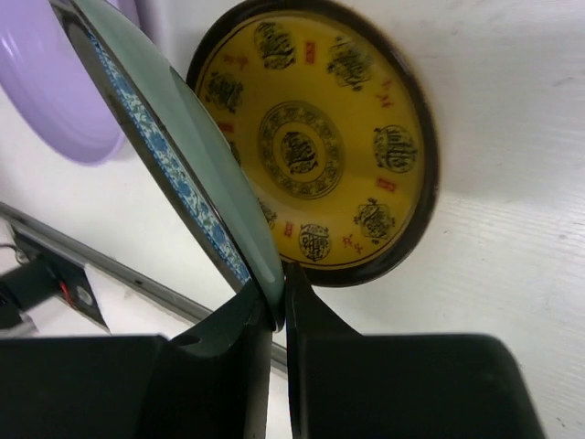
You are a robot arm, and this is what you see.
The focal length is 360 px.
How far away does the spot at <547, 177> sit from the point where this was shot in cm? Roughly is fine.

14 centimeters

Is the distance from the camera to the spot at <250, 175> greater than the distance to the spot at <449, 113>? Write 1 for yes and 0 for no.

1

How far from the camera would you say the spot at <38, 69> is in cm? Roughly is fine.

29 centimeters

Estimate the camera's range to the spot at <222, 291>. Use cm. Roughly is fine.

31 centimeters

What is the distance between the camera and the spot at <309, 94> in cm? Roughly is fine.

18 centimeters

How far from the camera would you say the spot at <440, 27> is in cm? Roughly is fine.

14 centimeters

